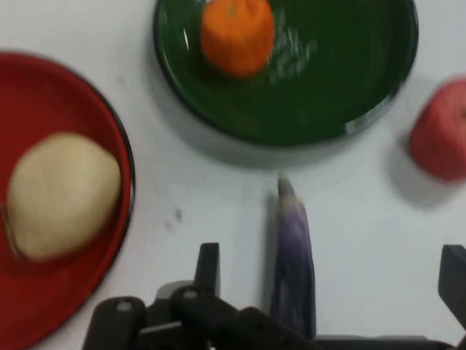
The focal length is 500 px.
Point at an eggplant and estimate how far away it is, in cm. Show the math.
Position in the image: (292, 310)
Opposite edges: (276, 258), (311, 258)
Span in the image = 311 − 276 = 35 px
True span ≈ 2.6 cm
Distance = focal length × true span / span in the image = 500 × 2.6 / 35 = 37.1 cm
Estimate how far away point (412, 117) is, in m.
0.428
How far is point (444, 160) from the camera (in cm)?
37.9
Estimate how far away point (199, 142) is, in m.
0.420
